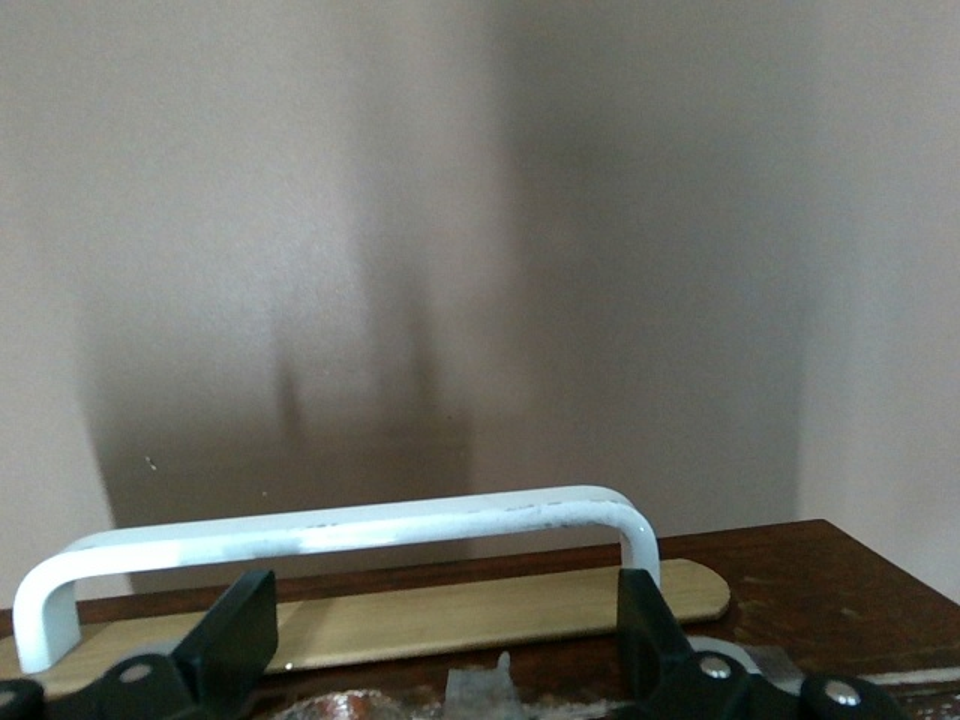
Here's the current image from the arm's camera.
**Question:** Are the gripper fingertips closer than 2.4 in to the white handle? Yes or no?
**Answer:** no

